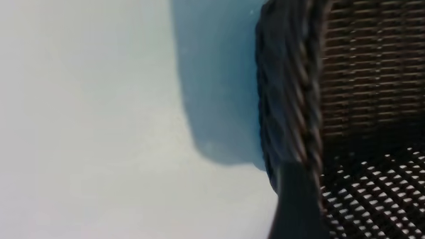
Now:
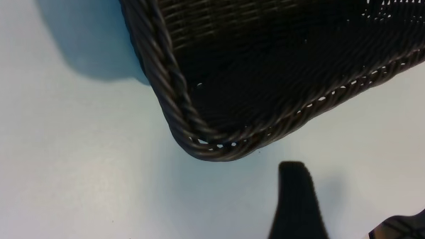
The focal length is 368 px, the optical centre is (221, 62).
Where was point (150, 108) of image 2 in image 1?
[261, 191]
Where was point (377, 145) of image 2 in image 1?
out of view
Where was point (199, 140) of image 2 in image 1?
out of view
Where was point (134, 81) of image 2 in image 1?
[252, 167]
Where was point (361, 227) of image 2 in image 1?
out of view
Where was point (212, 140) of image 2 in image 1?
out of view
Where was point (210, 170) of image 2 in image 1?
out of view
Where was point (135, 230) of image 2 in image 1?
out of view
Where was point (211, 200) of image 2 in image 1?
out of view
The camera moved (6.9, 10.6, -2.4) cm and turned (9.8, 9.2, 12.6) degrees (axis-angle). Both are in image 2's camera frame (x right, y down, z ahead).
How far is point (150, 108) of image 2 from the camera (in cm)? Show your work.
Same point in image 1: (261, 191)
Lens distortion: small
Corrected for the turn = (261, 191) rotated by (-9.8, -9.2, -12.6) degrees = (239, 258)
Shift in y = 258 - 108 = 150 px
Pixels from centre = 258 - 62 = 196 px
Depth = (focal length * move down - pixels from centre * move ahead) / shift = (368 * 10.6 - 196 * (-2.4)) / 150 = (3900.8 - (-470.4)) / 150 = 4371.2 / 150 = 29.1 cm
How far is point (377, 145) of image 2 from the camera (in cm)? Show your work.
Same point in image 1: out of view, so can't triangulate
Depth: about 40.6 cm
